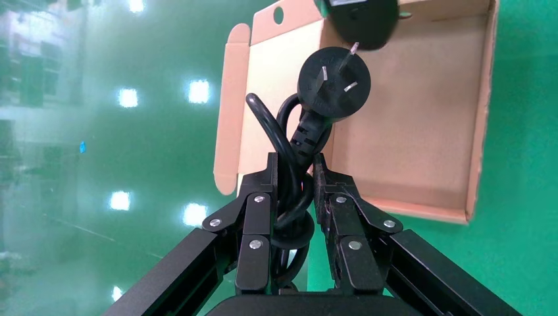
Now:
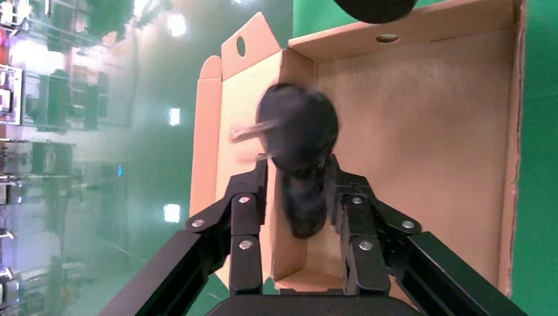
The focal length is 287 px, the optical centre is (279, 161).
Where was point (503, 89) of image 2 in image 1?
[476, 59]
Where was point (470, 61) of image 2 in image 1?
[456, 39]
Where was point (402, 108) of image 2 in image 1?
[407, 71]
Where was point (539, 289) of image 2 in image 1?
[489, 188]
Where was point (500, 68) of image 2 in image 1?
[475, 44]
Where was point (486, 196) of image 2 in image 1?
[461, 130]
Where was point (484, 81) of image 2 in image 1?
[465, 53]
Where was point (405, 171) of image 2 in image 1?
[407, 115]
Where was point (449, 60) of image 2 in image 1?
[443, 37]
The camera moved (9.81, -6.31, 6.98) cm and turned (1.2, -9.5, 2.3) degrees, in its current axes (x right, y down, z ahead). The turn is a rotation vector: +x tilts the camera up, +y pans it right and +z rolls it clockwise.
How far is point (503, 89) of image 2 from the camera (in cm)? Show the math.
Match in image 1: (476, 59)
Lens distortion: small
Without the rotation = (476, 59) rotated by (-1.2, 9.5, -2.3) degrees = (549, 42)
Disparity in y = 42 - 89 = -47 px
Pixels from centre = 42 - 161 = -119 px
Depth = (focal length * move down - pixels from centre * move ahead) / disparity = (287 * (-6.31) - (-119) * 6.98) / (-47) = (-1810.97 - (-830.62)) / (-47) = -980.35 / (-47) = 20.9 cm
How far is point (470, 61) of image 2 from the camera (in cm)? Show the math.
Match in image 1: (456, 39)
Lens distortion: small
Without the rotation = (456, 39) rotated by (-1.2, 9.5, -2.3) degrees = (522, 22)
Disparity in x = 522 - 470 = 52 px
Pixels from centre = 522 - 279 = 243 px
Depth = (focal length * move right - pixels from centre * move ahead) / disparity = (287 * 9.81 - 243 * 6.98) / 52 = (2815.47 - 1696.14) / 52 = 1119.33 / 52 = 21.5 cm
